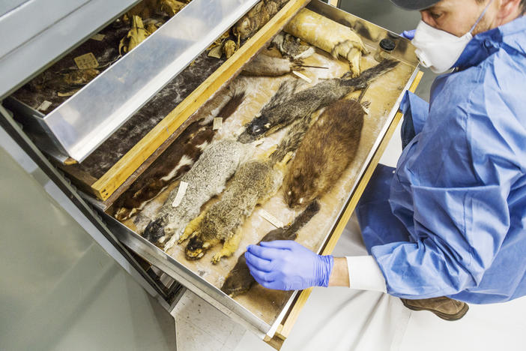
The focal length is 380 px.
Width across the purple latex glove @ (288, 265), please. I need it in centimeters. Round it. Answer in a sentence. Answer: For the purple latex glove @ (288, 265), the width is 10 cm.
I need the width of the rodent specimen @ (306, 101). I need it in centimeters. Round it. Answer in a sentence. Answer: To grasp the rodent specimen @ (306, 101), the gripper must open about 10 cm.
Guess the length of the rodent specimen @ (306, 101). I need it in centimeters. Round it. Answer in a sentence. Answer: In real life, the rodent specimen @ (306, 101) is about 49 cm long.
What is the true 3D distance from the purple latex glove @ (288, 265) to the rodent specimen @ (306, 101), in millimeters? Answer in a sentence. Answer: The purple latex glove @ (288, 265) and the rodent specimen @ (306, 101) are 483 mm apart.
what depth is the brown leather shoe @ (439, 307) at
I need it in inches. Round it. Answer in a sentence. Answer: From where the picture was taken, the brown leather shoe @ (439, 307) is about 41 in away.
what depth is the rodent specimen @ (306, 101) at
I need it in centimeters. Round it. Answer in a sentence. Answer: The rodent specimen @ (306, 101) is at a depth of 104 cm.
